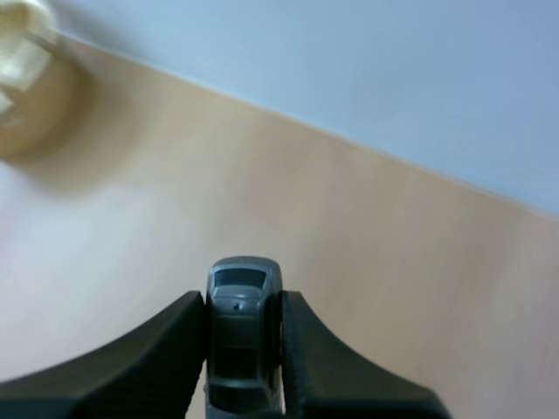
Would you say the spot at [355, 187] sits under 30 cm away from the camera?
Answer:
yes
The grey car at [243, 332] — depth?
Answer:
About 10.5 cm.
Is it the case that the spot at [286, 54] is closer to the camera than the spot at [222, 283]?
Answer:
no
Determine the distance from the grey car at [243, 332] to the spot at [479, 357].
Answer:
It comes to 15.3 cm.
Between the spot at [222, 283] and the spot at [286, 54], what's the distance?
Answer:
Close to 15.8 cm.
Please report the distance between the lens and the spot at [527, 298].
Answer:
That's 19.1 cm.
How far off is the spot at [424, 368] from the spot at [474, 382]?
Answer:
2.6 cm or so.
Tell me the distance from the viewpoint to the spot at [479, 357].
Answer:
18.6 cm.
